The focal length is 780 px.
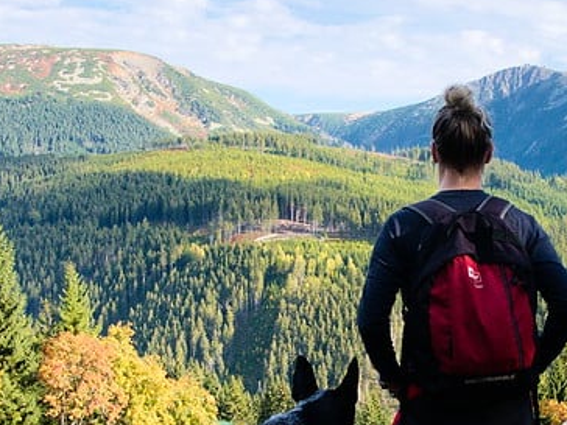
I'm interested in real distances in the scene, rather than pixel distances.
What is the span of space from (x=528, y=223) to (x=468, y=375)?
82 centimetres

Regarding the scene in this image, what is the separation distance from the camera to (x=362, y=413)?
5635 centimetres

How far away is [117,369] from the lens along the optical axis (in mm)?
44431

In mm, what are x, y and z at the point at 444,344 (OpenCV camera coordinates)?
(700, 574, 3300)

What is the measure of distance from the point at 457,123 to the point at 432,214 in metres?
0.44

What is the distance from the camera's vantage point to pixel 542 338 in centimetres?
356

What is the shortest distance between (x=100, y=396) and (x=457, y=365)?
141 feet

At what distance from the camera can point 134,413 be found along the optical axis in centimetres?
4395

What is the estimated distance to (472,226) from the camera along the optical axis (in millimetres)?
3452

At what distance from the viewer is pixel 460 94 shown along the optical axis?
12.0ft

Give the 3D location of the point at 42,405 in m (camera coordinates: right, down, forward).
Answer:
(-13.32, 10.91, 45.16)

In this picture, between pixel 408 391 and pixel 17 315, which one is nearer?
pixel 408 391

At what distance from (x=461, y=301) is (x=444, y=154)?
773 mm

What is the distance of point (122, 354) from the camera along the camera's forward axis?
148 feet

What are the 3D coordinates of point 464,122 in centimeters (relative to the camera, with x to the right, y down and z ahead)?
(84, -42, 360)

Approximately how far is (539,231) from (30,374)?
45.2 meters

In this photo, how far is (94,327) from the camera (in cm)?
5226

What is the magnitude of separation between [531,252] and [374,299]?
30.7 inches

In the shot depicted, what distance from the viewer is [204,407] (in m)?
50.7
